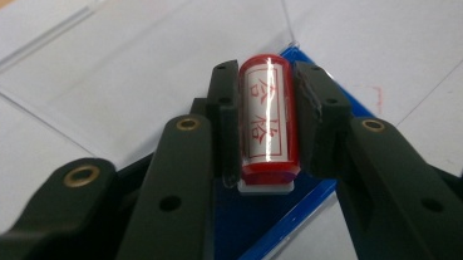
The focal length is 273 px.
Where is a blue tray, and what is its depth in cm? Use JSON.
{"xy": [264, 224], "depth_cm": 14.3}
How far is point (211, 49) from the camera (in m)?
0.205
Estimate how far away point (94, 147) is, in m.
0.184
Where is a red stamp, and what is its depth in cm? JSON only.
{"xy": [267, 115], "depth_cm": 10.2}
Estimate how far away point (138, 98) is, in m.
0.195
